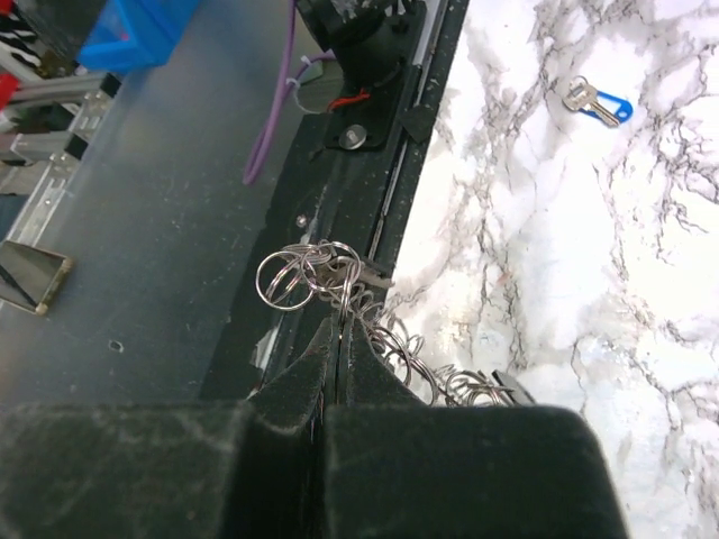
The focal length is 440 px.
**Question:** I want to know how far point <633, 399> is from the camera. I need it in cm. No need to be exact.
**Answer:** roughly 27 centimeters

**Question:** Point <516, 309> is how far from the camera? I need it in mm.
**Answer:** roughly 325 millimeters

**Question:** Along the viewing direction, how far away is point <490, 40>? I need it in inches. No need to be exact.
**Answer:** roughly 17 inches

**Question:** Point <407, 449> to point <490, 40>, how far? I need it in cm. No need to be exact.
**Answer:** roughly 49 centimeters

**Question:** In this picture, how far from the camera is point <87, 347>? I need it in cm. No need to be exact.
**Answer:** roughly 48 centimeters

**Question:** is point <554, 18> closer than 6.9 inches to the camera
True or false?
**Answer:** false

